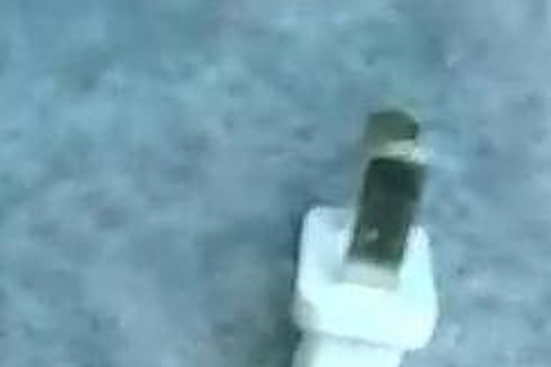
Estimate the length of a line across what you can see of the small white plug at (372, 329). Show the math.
Real size ~ 1.5 cm
Edges: (298, 325), (432, 334)
Size in the image = sqrt((432 - 298)**2 + (334 - 325)**2) = 134 px
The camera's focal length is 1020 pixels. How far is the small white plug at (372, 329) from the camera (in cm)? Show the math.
Depth = focal length * real size / size in the image = 1020 * 1.5 / 134 = 11.4 cm
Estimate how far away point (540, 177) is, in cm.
12.2
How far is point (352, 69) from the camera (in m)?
0.12
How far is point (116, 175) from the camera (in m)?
0.12
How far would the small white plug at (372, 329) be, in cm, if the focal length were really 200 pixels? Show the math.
Depth = focal length * real size / size in the image = 200 * 1.5 / 134 = 2.2 cm
